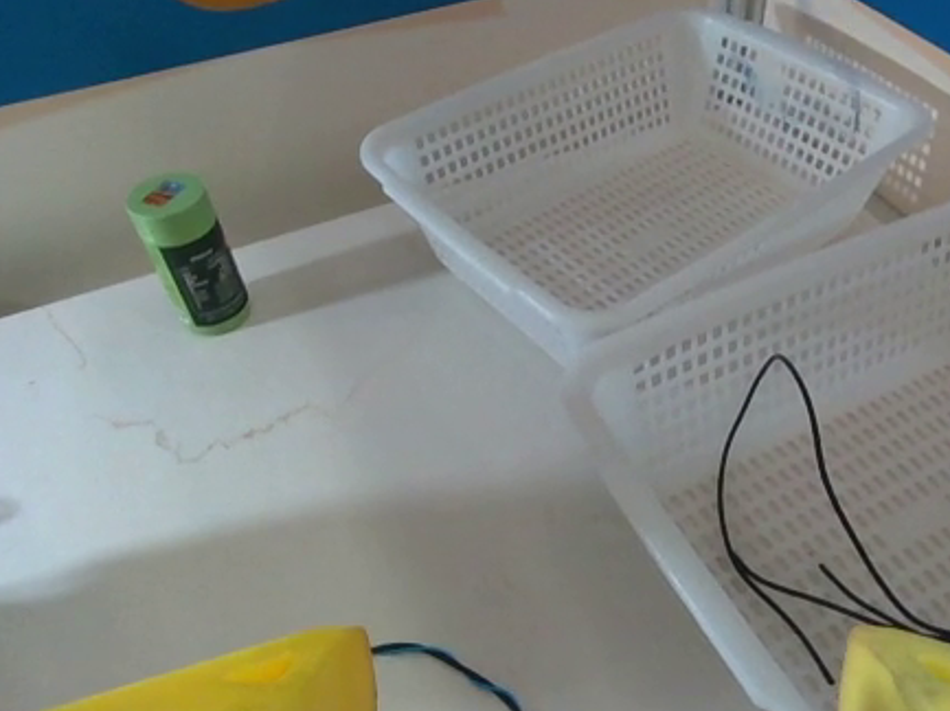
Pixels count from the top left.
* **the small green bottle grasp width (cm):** 4.7
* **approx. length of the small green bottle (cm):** 11.4
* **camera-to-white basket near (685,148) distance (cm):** 76.6
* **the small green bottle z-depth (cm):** 54.6
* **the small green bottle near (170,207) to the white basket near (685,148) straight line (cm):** 42.4
